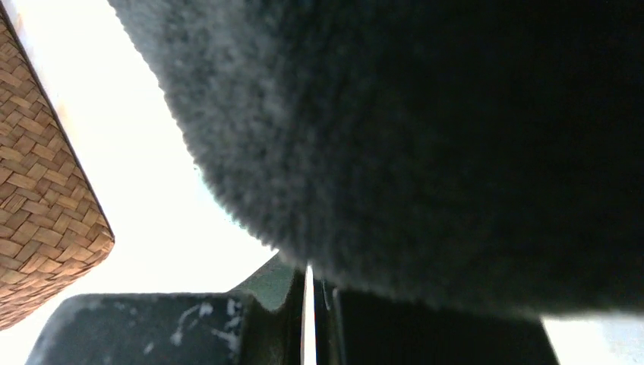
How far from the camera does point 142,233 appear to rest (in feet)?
0.71

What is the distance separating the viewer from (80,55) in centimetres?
22.0

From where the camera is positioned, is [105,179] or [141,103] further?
[105,179]

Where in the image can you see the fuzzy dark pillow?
(456, 137)

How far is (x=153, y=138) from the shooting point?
20.3 cm

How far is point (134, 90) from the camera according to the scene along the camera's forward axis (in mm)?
204

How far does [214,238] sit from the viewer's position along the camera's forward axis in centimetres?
19.3

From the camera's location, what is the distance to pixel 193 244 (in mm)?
201

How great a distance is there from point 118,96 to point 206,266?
12.4 centimetres

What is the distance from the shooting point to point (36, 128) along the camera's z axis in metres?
0.22

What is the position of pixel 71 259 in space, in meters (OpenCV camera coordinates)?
(-0.160, 0.048, 0.207)

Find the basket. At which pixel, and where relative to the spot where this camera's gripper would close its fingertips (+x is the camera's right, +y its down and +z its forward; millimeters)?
[39, 190], offset (-172, -17, 53)

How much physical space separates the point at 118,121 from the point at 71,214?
0.07 m

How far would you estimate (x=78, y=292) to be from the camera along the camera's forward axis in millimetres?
253

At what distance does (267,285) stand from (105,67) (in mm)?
210

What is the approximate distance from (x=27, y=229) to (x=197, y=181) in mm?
101

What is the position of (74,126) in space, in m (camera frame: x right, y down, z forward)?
(-0.176, -0.041, 0.231)

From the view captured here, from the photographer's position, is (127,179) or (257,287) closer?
(257,287)

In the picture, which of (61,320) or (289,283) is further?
(289,283)
